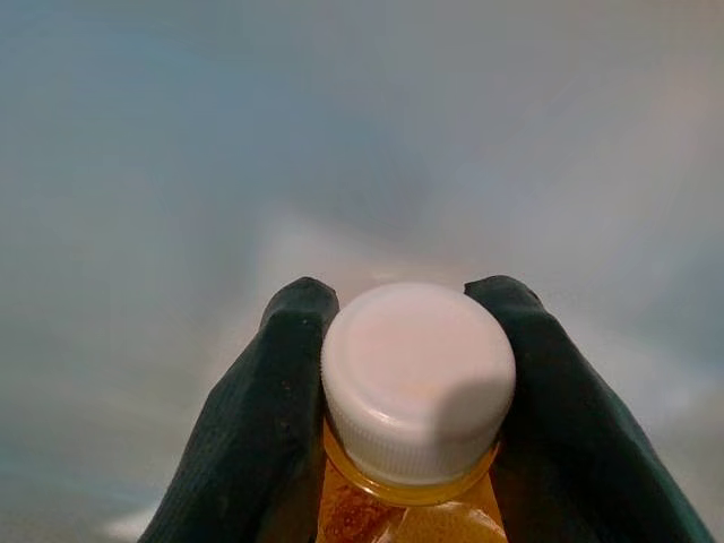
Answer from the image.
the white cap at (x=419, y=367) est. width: 0.026 metres.
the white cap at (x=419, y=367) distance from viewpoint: 0.064 metres.
